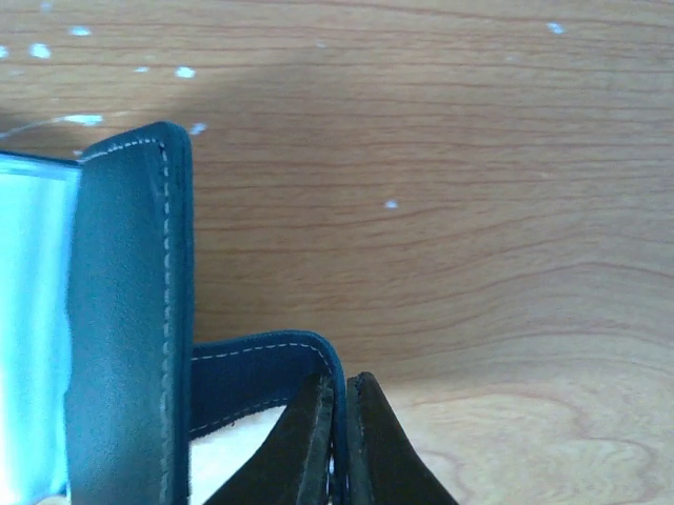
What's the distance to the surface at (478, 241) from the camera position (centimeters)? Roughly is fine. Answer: About 13 cm
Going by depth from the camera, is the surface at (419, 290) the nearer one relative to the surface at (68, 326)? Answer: Nope
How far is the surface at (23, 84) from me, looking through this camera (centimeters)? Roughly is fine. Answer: About 13 cm
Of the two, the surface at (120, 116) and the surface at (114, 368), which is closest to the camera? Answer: The surface at (114, 368)
